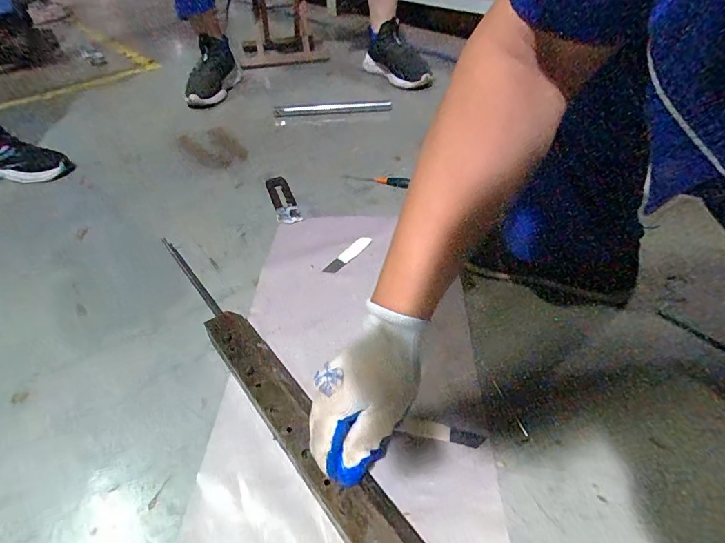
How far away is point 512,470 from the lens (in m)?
0.42

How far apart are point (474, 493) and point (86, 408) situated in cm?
44.1

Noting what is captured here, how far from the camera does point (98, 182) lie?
0.84 m

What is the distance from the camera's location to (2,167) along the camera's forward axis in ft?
2.76

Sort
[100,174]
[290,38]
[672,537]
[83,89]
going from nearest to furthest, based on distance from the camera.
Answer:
1. [672,537]
2. [100,174]
3. [83,89]
4. [290,38]

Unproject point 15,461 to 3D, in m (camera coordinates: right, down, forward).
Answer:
(-0.378, 0.207, 0.432)

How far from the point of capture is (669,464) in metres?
0.44

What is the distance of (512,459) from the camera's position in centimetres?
43.3

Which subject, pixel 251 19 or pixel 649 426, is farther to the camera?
pixel 251 19

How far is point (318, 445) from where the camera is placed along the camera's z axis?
340mm

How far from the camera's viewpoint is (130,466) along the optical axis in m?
0.43

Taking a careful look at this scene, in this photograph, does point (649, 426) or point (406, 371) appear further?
point (649, 426)

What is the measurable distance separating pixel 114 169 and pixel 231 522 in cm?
76.5

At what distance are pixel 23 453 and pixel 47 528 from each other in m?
0.10

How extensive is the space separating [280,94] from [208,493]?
1.11 metres

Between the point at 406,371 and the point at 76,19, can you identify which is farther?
the point at 76,19

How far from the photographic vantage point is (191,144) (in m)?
0.90

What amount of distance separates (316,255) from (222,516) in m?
0.38

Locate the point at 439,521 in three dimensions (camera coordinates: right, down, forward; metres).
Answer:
(0.069, 0.229, 0.391)

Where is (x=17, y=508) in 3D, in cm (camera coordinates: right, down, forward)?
(-34.5, 23.8, 39.7)

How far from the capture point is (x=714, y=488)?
41.0cm

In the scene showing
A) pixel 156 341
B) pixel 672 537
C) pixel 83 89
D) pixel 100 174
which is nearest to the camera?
pixel 672 537

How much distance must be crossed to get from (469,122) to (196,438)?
0.42 m
